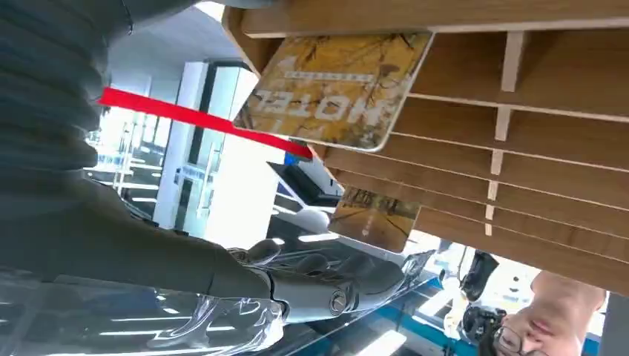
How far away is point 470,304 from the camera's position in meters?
1.914

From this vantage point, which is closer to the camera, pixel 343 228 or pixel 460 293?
pixel 343 228

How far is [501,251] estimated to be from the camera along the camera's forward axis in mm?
189

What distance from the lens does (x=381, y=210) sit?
0.205m

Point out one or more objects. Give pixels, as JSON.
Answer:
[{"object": "yellow hotel card", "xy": [337, 89]}]

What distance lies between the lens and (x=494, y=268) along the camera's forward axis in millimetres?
1782

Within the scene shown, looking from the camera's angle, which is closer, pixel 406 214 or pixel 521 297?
pixel 406 214

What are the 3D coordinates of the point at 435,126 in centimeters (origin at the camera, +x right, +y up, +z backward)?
(5.2, 2.3, -13.6)

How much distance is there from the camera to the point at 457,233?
20.3 cm

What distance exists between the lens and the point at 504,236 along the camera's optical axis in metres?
0.189

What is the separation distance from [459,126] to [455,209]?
64 mm

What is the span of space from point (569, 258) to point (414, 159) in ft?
0.343

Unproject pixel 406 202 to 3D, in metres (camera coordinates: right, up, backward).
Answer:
(0.057, -0.013, -0.197)

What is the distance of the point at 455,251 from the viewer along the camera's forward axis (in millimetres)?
1881

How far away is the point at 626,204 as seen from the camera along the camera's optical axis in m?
0.113

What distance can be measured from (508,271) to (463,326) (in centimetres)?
48.1

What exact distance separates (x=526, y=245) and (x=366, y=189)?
97mm
